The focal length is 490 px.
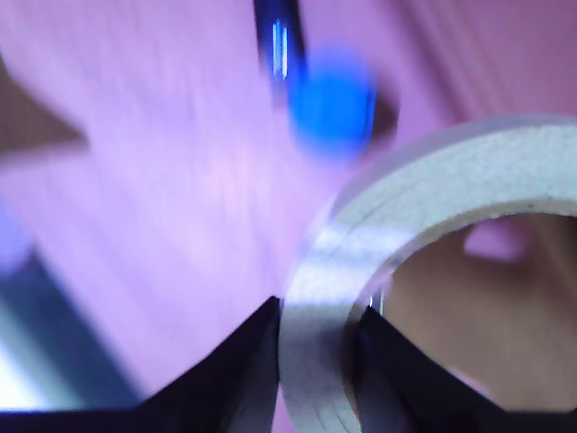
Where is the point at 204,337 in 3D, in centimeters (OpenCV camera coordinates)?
(-4.5, 6.5, 26.6)

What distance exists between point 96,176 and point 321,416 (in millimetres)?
193

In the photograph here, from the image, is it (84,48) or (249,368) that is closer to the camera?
(249,368)

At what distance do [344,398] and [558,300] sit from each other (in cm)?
16.1

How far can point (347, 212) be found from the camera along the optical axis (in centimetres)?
10.5

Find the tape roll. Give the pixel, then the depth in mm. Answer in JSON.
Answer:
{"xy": [462, 197], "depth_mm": 102}

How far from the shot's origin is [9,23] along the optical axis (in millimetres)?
270

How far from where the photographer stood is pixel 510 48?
0.232m

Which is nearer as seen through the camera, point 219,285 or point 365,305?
point 365,305

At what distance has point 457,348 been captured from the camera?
0.246 m

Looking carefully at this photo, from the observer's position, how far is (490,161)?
0.325ft

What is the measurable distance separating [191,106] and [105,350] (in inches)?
5.54

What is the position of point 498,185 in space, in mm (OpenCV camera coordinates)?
(44, -7, 102)

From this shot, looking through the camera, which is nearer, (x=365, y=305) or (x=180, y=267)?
(x=365, y=305)

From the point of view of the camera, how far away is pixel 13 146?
27.5cm

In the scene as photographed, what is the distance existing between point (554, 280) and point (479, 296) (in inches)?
1.42

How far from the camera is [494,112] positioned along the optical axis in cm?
23.6

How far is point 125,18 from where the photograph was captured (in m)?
0.260
